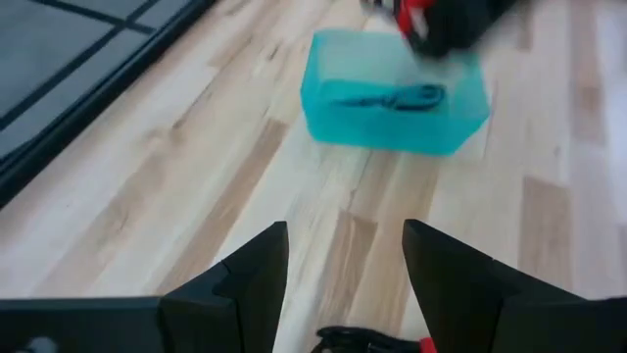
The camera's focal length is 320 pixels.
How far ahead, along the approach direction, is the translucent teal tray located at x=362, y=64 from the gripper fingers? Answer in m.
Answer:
Approx. 0.329 m.
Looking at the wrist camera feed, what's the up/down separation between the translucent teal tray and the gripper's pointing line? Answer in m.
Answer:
Just 0.056 m up.
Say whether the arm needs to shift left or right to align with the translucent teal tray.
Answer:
Confirmed: right.
